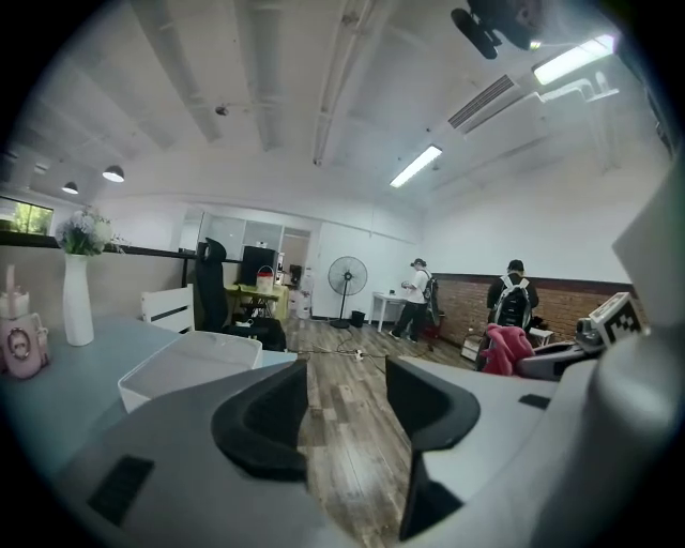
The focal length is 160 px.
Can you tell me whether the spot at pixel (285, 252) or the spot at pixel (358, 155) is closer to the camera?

The spot at pixel (358, 155).

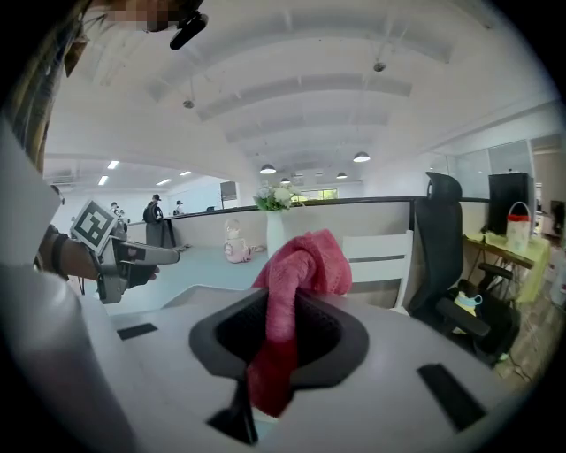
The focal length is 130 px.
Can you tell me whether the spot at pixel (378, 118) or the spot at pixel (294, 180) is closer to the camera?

The spot at pixel (378, 118).

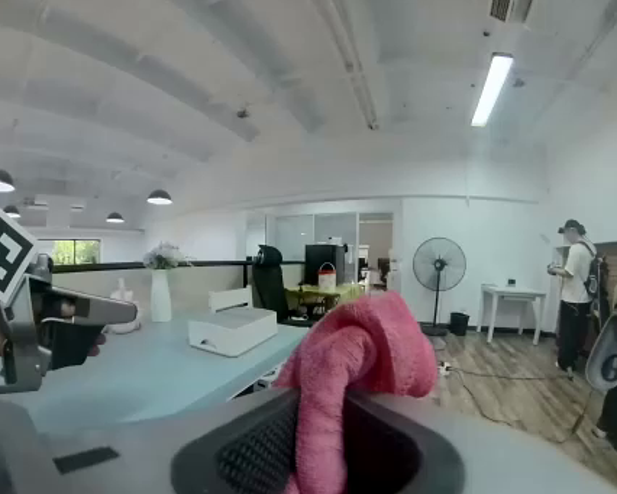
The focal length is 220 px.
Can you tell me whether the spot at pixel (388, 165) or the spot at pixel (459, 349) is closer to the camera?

The spot at pixel (459, 349).

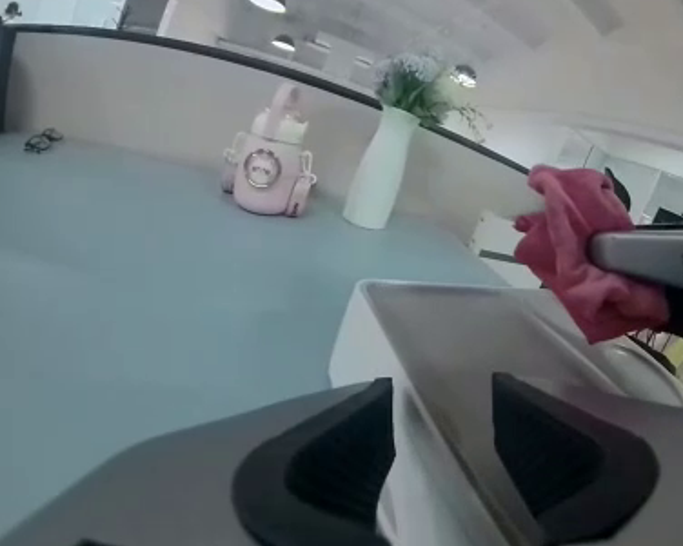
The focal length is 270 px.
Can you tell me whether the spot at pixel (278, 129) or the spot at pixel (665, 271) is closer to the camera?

The spot at pixel (665, 271).

